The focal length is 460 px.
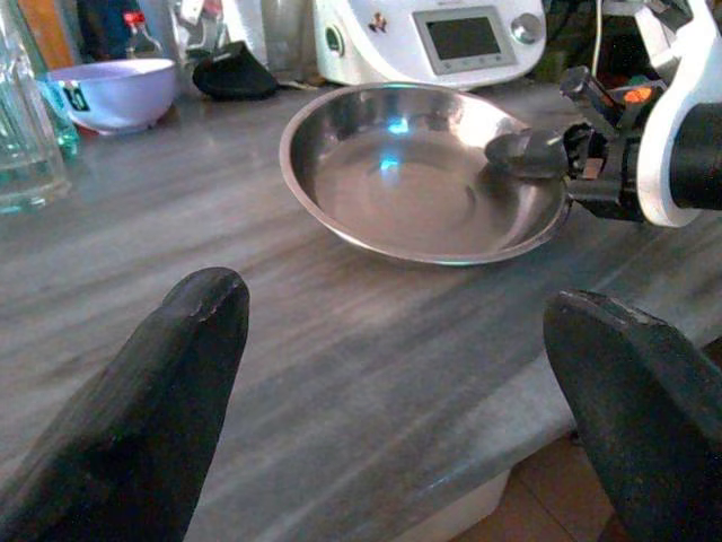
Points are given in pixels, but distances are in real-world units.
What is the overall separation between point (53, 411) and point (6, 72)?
28.6cm

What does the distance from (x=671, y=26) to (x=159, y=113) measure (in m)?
0.46

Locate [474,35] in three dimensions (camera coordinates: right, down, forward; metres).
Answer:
(0.128, -0.270, 0.524)

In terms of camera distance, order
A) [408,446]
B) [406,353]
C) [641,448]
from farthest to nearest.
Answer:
[406,353], [408,446], [641,448]

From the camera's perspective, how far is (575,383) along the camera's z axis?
8.8 cm

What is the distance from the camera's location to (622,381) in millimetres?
74

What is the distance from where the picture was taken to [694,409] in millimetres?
60

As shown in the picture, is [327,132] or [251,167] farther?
[251,167]

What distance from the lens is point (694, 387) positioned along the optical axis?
6.3cm

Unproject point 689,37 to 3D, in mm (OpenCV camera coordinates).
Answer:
(145, -103, 201)

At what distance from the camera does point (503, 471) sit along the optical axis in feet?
0.45

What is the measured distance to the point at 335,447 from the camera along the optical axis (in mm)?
145

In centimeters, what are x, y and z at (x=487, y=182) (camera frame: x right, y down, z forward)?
(7.8, -5.5, 28.6)

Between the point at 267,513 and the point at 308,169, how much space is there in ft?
0.63

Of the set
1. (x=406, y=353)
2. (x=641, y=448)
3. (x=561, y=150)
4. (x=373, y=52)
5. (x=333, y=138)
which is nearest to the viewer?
(x=641, y=448)

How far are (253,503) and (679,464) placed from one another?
0.11 metres

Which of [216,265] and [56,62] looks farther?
[56,62]

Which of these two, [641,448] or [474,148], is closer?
[641,448]

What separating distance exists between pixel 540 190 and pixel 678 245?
0.244ft

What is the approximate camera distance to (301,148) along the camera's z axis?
26.6cm

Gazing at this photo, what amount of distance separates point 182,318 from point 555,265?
0.632ft

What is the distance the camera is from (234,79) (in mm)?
578

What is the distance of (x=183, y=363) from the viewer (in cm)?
6.7
